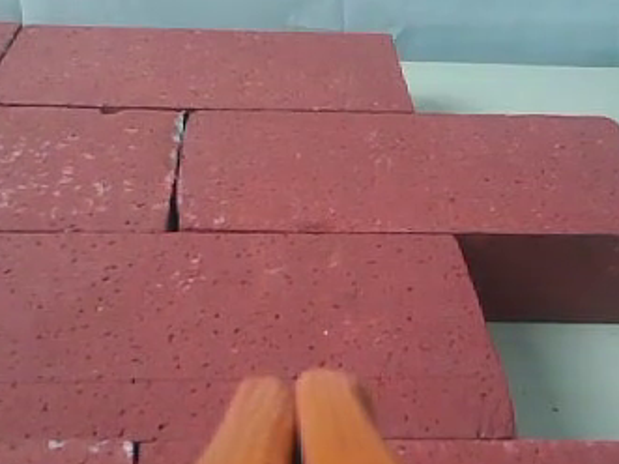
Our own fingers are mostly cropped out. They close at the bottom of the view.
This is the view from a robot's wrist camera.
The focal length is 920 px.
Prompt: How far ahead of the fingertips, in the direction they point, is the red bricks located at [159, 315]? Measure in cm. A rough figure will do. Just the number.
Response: 21

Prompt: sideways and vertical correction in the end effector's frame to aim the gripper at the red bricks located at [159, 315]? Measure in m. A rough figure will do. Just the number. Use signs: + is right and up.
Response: -0.05, -0.09

